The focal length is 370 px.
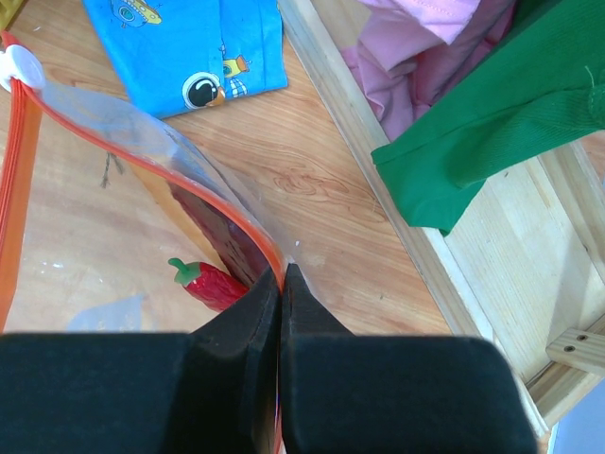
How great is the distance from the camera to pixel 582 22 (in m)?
0.14

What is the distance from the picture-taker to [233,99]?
0.38 meters

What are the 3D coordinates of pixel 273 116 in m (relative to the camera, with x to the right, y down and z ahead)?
(-0.027, -0.113, 0.388)

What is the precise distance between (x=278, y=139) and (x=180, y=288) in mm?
180

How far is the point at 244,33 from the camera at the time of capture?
1.232ft

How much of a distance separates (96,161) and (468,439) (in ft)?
1.25

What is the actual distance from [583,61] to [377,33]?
16.9 centimetres

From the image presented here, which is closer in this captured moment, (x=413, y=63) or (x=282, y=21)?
(x=413, y=63)

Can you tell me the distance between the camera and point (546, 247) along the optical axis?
0.46 meters

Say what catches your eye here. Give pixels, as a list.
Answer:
- dark red slice (223,241)
- red chili (209,282)

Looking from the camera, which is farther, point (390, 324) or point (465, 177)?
point (390, 324)

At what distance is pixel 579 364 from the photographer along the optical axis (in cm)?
41.0

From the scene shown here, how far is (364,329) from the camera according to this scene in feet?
1.30

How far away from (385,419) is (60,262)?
1.224ft

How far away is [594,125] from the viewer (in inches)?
5.39

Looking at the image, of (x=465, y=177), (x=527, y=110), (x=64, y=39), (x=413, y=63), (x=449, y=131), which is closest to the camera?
(x=527, y=110)

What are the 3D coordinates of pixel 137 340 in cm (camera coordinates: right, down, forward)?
(-1.5, 1.1, 3.3)

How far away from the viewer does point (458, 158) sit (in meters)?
0.24
